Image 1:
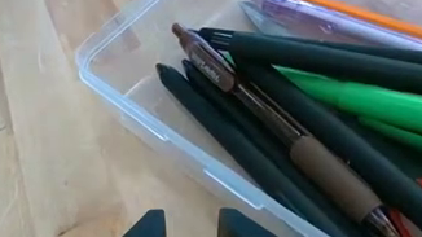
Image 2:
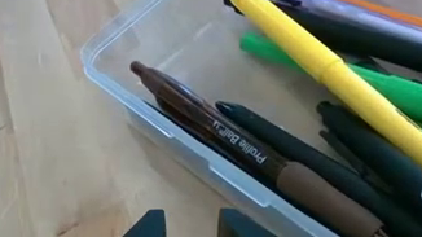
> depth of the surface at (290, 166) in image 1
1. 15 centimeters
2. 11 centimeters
1
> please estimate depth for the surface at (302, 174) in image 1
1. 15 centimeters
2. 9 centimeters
1
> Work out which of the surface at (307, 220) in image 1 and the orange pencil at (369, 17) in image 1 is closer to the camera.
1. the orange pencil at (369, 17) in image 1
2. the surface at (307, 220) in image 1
2
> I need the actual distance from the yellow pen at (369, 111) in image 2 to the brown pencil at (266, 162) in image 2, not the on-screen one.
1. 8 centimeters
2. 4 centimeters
2
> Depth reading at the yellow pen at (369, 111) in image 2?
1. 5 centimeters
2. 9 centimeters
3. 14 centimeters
3
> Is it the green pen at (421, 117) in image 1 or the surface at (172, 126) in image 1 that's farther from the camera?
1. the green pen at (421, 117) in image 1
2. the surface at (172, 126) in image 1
2
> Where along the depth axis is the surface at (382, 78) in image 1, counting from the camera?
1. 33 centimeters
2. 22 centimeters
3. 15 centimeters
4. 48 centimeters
3
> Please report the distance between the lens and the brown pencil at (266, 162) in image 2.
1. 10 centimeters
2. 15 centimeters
2
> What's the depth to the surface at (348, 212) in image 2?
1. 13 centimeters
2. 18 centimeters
1
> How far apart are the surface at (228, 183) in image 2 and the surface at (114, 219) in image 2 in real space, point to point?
5 centimeters
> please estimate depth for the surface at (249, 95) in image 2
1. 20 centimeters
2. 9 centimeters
1
